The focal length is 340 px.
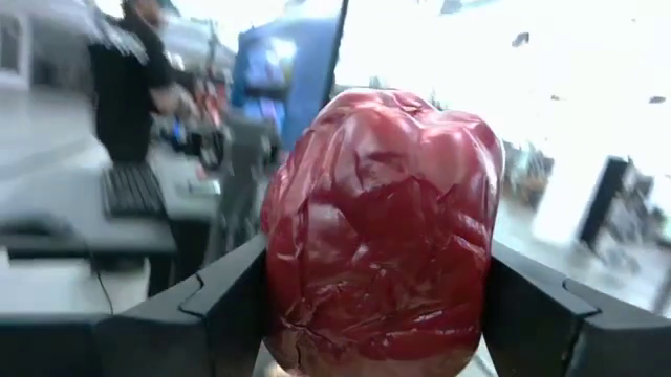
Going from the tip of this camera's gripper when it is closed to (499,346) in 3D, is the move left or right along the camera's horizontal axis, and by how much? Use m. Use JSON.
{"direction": "right", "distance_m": 0.030}

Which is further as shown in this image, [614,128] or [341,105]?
[614,128]

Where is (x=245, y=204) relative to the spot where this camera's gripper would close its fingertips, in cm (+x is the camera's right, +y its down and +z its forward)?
(-10.0, -0.3, 23.2)

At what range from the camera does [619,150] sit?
449.3cm

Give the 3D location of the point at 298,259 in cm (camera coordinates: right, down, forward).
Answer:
(-0.9, 1.6, 8.1)

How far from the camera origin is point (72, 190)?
92.3cm

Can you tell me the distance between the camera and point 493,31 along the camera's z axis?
4.403 meters

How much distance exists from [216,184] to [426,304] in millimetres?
1040

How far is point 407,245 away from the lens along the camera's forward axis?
7.8 cm

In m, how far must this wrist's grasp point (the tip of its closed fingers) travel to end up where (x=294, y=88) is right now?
0.763

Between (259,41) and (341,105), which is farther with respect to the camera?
(259,41)

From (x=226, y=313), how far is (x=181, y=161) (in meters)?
1.279

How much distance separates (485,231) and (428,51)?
4.969 metres

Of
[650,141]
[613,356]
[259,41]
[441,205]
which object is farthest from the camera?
[650,141]

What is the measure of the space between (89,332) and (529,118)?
560.4 cm

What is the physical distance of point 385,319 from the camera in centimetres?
8.1

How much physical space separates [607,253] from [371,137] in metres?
5.933

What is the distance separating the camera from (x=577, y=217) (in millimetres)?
4846

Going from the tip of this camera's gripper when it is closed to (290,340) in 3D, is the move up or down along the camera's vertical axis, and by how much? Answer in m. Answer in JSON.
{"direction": "down", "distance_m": 0.019}

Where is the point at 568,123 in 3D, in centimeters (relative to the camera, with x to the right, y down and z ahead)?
(320.0, -91.5, 465.4)

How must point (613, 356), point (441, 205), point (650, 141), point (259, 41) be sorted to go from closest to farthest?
1. point (613, 356)
2. point (441, 205)
3. point (259, 41)
4. point (650, 141)

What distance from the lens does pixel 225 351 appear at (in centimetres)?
6.8

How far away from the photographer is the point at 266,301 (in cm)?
9.0

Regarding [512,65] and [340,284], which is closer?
[340,284]

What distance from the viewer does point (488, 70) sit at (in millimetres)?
4625

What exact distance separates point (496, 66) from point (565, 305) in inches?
207.86

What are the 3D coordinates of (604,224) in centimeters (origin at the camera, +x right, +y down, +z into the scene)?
(373.1, 48.7, 470.1)
